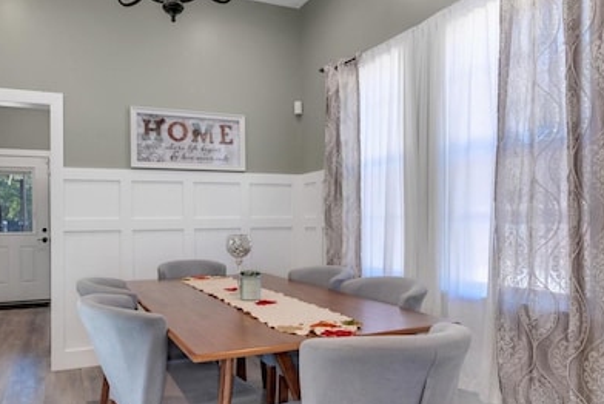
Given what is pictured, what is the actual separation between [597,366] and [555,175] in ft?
2.64

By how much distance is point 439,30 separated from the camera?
2.79m

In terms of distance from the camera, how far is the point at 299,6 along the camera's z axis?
14.0 feet

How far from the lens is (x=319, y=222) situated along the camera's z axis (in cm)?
391

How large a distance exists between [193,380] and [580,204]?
68.8 inches

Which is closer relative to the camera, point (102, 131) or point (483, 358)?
point (483, 358)

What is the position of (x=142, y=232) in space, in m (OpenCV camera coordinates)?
(-1.32, 0.25, 3.49)

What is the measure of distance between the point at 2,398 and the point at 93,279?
1.15 m

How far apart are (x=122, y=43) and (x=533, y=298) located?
3324 mm

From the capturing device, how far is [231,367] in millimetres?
1420

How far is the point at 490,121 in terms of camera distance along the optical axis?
2.51 metres

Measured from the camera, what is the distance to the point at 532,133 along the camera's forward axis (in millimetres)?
2197

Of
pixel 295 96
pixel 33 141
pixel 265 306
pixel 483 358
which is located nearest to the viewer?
pixel 265 306

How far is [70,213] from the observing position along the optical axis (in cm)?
322

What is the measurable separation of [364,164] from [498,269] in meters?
1.32

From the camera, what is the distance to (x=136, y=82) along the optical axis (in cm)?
355

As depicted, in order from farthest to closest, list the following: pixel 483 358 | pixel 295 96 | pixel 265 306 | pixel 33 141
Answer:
pixel 33 141, pixel 295 96, pixel 483 358, pixel 265 306

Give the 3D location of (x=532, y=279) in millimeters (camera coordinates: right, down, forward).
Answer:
(1020, 359, 2159)

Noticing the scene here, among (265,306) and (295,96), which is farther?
(295,96)

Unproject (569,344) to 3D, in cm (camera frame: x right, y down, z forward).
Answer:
(109, 60, 199)

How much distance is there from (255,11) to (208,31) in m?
0.50

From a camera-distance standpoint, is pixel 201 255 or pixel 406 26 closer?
pixel 406 26

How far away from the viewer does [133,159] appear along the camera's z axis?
348cm
